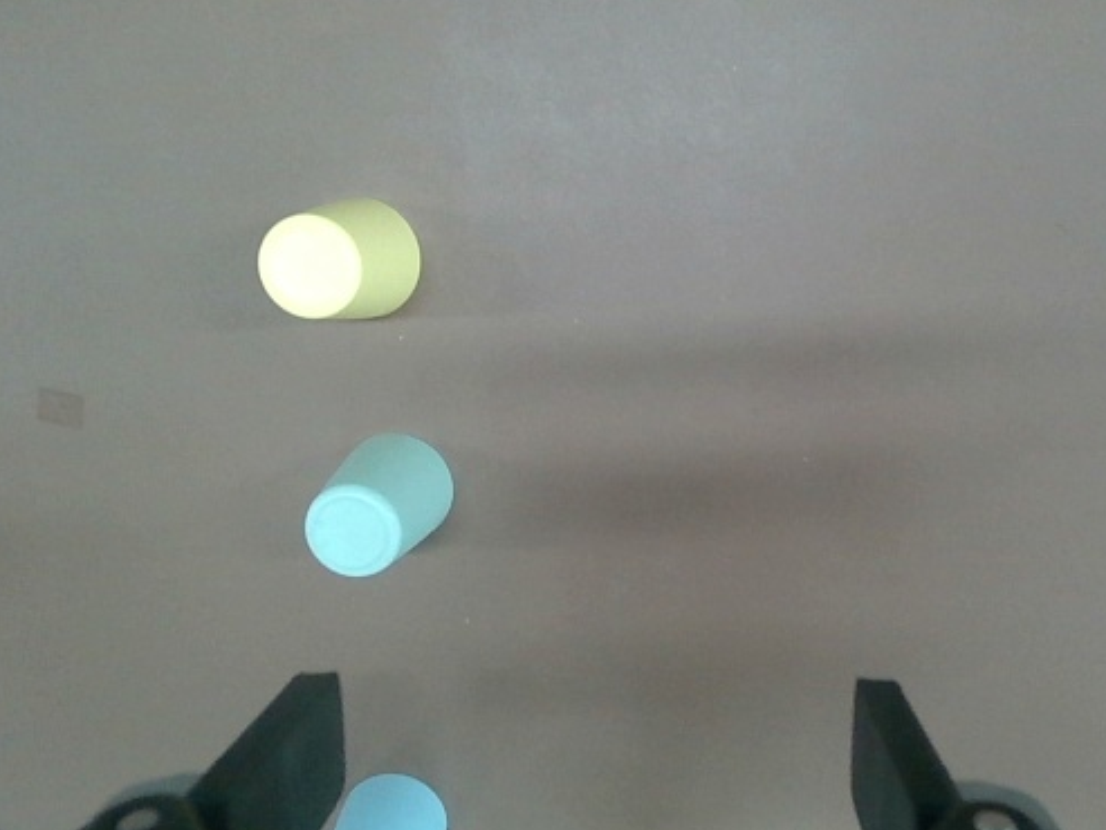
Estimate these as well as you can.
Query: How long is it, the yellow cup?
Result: roughly 97mm
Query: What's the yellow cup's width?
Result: roughly 66mm
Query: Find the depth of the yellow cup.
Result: roughly 466mm
